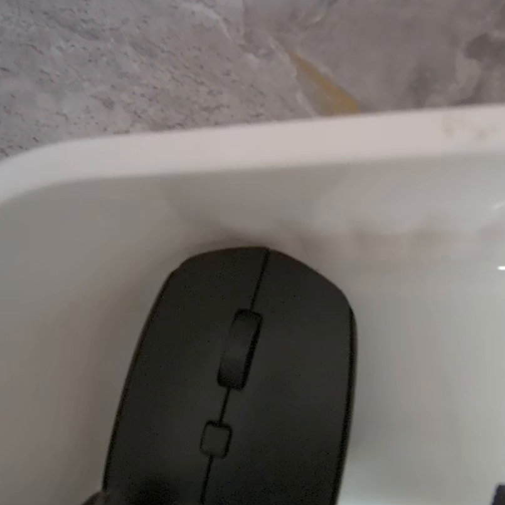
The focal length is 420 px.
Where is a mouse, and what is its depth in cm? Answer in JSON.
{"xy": [230, 434], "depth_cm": 9.3}
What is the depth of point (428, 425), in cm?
11.3
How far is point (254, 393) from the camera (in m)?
0.095
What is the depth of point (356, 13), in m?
0.117
